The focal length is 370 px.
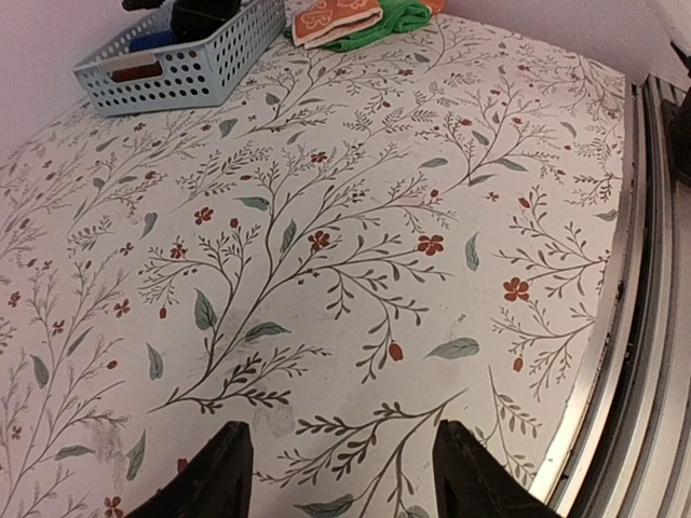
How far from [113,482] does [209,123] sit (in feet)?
1.078

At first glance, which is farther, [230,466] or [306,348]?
[306,348]

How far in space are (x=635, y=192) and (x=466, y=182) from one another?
0.188 meters

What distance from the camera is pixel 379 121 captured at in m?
0.324

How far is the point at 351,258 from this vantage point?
9.23 inches

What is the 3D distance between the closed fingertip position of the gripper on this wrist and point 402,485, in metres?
0.088

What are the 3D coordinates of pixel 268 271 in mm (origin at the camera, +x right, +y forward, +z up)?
(-47, 233, -11)

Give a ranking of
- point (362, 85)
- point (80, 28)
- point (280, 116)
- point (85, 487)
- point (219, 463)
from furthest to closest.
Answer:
point (80, 28) > point (362, 85) > point (280, 116) > point (85, 487) > point (219, 463)

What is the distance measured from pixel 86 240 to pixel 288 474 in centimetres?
25.2

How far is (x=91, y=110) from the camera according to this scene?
1.383ft

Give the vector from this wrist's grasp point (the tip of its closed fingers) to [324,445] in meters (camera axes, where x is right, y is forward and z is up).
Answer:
(-0.009, 0.073, -0.044)

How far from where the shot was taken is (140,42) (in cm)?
37.7

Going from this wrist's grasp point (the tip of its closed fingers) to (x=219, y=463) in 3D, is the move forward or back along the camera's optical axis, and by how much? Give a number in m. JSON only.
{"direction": "back", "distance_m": 0.024}

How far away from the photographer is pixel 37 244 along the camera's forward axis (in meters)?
0.269

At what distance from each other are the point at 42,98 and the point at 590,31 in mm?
878

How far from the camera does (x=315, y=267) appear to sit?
232 millimetres

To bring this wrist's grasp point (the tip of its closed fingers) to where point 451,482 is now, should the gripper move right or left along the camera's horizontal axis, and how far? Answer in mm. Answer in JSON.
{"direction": "right", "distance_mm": 28}

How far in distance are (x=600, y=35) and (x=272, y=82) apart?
1.733 feet

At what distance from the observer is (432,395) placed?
17.8cm

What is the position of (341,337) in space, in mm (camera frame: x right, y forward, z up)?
(0, 202, -47)

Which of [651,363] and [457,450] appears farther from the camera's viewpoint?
[651,363]

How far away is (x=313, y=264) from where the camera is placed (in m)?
0.233

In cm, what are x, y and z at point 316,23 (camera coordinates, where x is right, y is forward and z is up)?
(-3.5, 44.7, 32.3)

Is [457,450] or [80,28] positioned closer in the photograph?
[457,450]

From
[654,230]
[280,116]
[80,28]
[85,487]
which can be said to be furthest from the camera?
[80,28]

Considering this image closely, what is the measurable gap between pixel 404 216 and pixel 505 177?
0.096 metres

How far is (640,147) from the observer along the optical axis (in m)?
0.321
